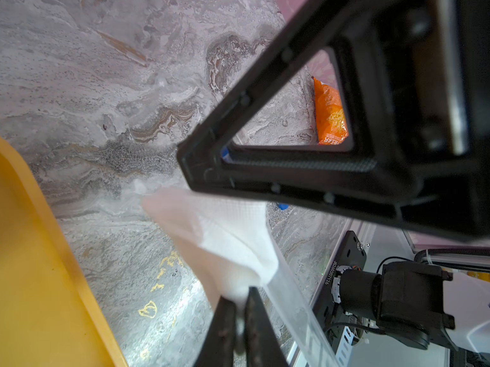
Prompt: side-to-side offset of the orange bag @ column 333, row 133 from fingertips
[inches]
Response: Right: 6 in.

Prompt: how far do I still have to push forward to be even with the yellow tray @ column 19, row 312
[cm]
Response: About 3 cm.

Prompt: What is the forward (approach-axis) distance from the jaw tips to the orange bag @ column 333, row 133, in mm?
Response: About 302 mm.

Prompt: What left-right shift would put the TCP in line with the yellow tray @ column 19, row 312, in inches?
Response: Left: 6 in.

